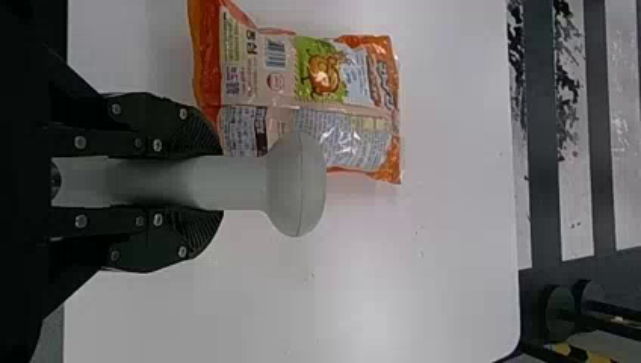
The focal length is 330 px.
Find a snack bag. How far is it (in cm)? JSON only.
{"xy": [283, 82], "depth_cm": 27.6}
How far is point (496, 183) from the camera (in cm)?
52.2
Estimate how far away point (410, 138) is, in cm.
43.7
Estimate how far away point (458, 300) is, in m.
0.467
